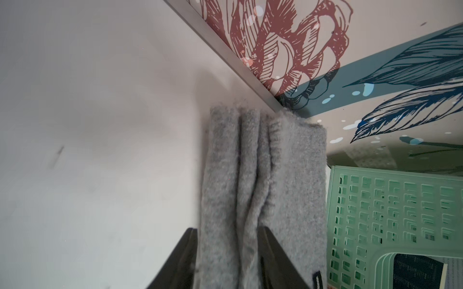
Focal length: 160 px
aim check on the cloth near column 264, row 180, tolerance 0.02 m
(Y/N)
Answer:
N
how far in front of the tool tip is the cloth near column 264, row 180, along the approach
Answer in meters. Roughly is fine. Leave out the unit.
Answer:
0.06
